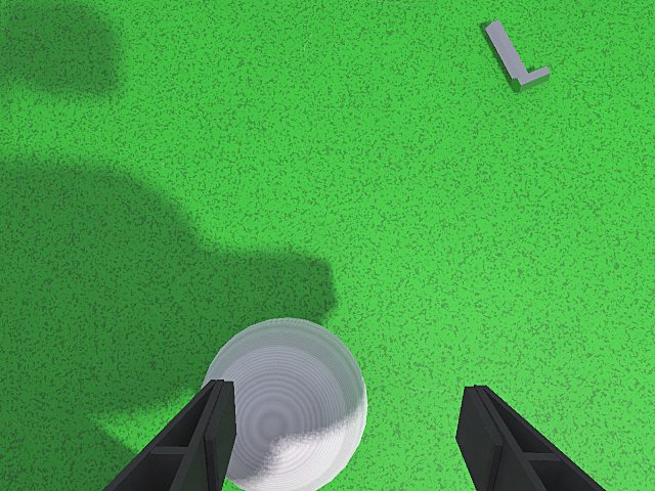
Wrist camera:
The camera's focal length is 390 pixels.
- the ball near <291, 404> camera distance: 11.0cm.
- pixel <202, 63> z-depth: 18.6cm.
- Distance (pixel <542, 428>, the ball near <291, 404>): 11.5cm.
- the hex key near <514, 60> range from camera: 17.8cm.
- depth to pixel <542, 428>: 16.1cm.
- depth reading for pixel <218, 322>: 16.9cm.
